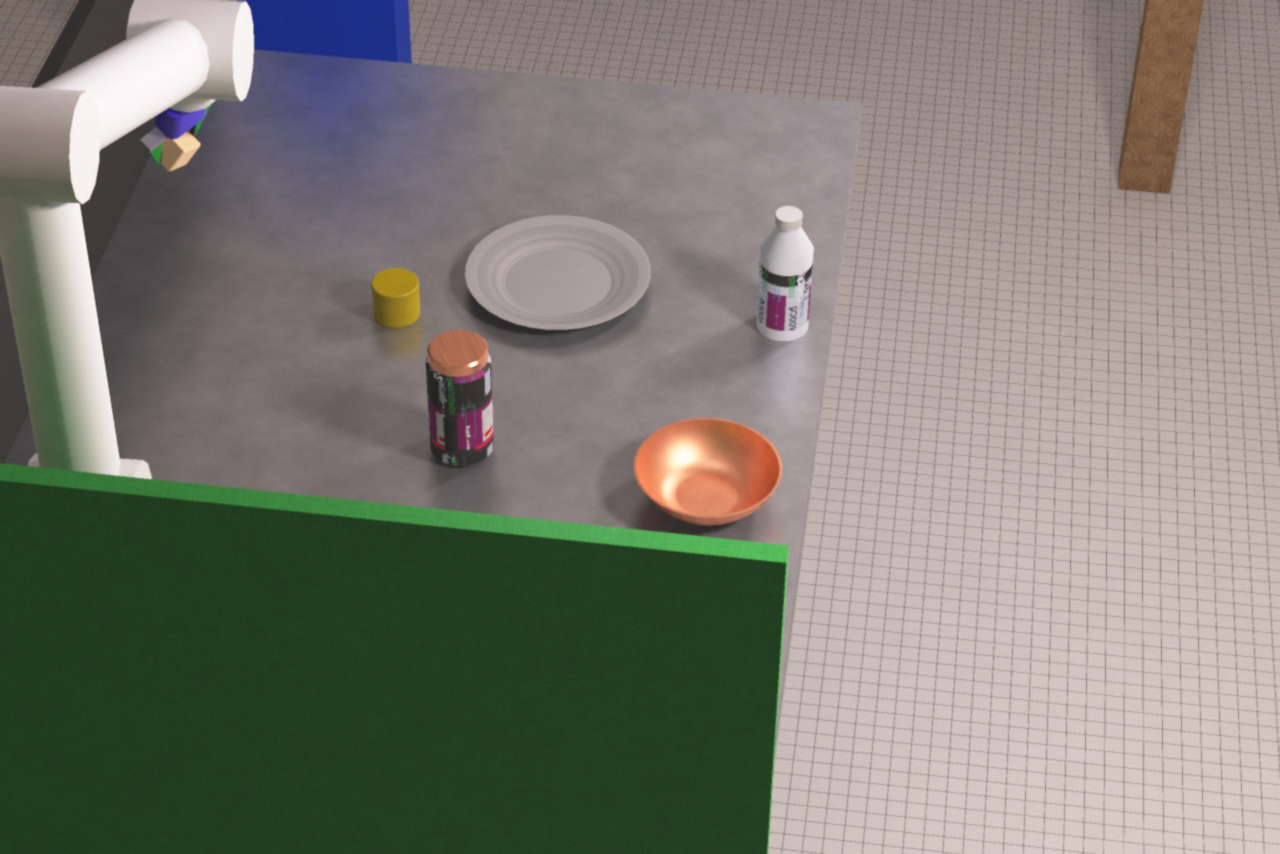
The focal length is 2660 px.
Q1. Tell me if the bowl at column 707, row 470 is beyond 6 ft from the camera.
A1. yes

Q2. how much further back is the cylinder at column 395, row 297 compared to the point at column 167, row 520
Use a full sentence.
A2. Along the optical axis, the cylinder at column 395, row 297 is offset behind the point at column 167, row 520 by 2.9 ft.

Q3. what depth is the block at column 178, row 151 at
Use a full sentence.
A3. The picture puts the block at column 178, row 151 at a depth of 9.2 ft.

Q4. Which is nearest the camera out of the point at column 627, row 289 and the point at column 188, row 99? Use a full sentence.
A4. Of the point at column 627, row 289 and the point at column 188, row 99, the lower depth value goes to the point at column 188, row 99.

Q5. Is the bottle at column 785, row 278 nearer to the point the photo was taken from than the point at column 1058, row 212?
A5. yes

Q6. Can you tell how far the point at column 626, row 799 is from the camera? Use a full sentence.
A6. The point at column 626, row 799 is at a depth of 7.6 ft.

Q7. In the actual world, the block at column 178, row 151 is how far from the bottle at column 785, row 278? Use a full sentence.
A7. The real-world distance between the block at column 178, row 151 and the bottle at column 785, row 278 is approximately 2.3 ft.

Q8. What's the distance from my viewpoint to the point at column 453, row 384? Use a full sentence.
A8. From the lens, the point at column 453, row 384 is about 9.2 ft away.

